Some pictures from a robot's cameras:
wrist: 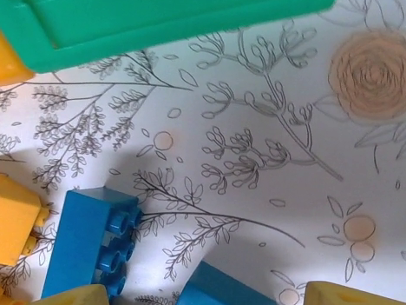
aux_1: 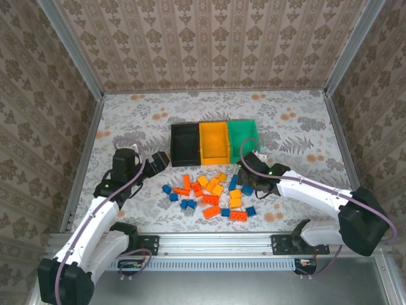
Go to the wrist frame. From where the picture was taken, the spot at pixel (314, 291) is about 84 millimetres away.
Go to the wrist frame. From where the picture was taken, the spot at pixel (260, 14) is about 124 millimetres away.
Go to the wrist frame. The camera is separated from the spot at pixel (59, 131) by 167 millimetres.
